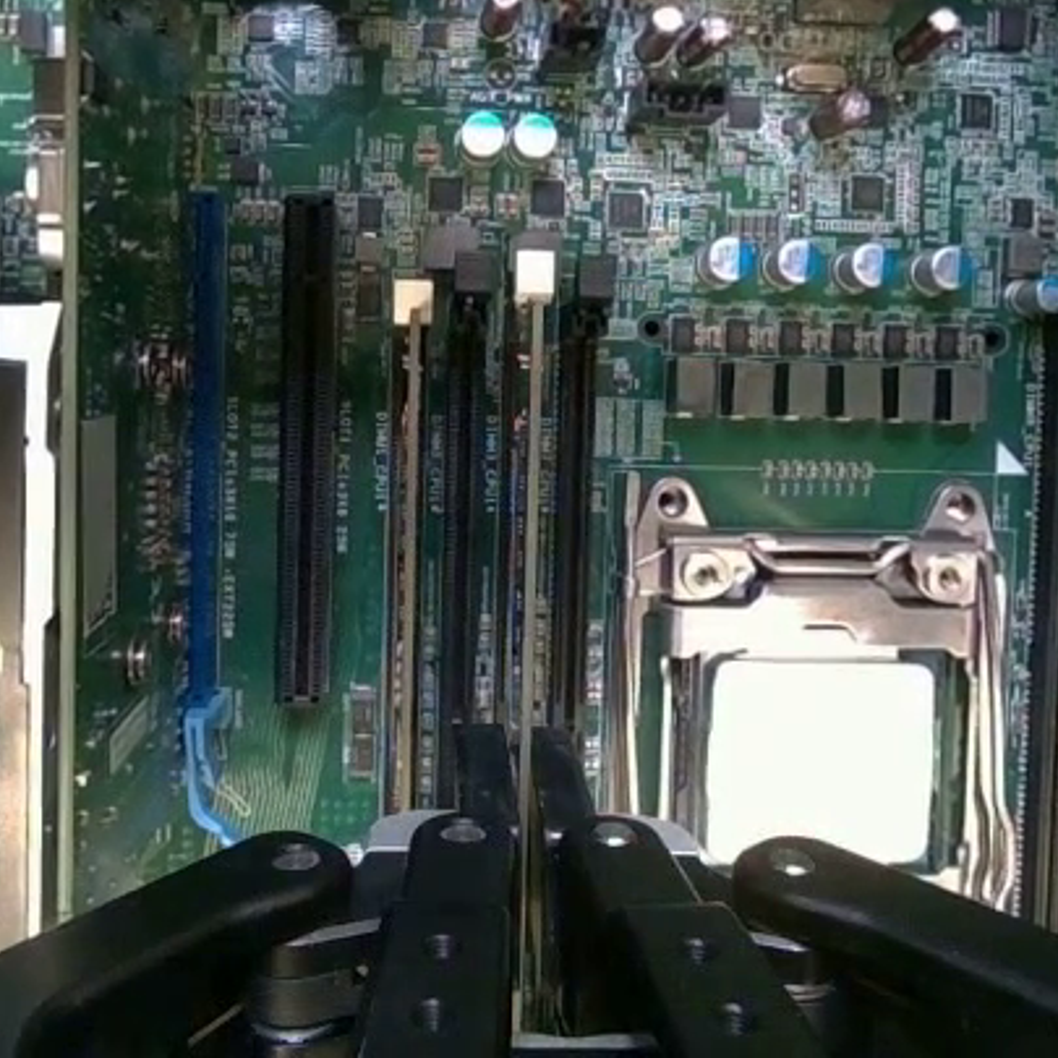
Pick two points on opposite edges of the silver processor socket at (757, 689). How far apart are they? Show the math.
Physical size ≈ 7.3 cm
Endpoints: (620, 687), (1002, 693)
Apparent size = √((1002 - 620)² + (693 - 687)²) = 382 px
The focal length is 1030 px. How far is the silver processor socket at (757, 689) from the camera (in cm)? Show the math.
Depth = focal length × physical size / apparent size = 1030 × 7.3 / 382 = 19.7 cm
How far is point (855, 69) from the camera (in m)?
0.192
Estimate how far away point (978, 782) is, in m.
0.193
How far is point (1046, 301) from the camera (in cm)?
18.7
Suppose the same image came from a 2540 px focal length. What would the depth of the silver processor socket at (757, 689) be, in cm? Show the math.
Depth = focal length × physical size / apparent size = 2540 × 7.3 / 382 = 48.5 cm
